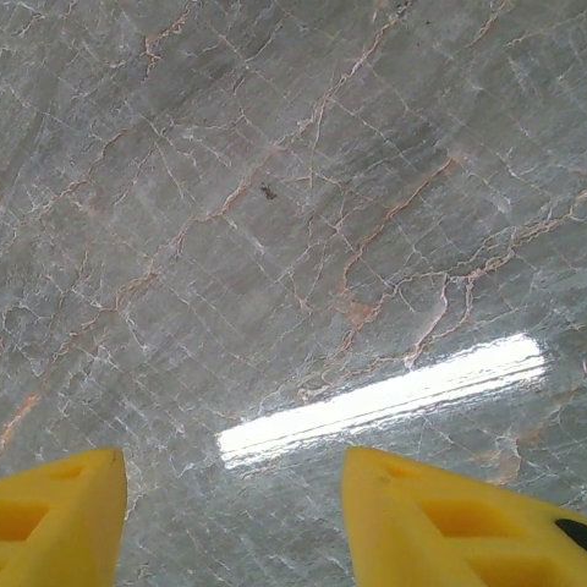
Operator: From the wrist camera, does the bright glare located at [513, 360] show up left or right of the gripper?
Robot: right
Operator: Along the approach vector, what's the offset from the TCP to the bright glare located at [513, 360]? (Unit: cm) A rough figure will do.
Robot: 8
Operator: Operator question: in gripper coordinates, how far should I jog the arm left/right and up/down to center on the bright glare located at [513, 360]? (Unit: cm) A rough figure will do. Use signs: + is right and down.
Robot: (11, 3)
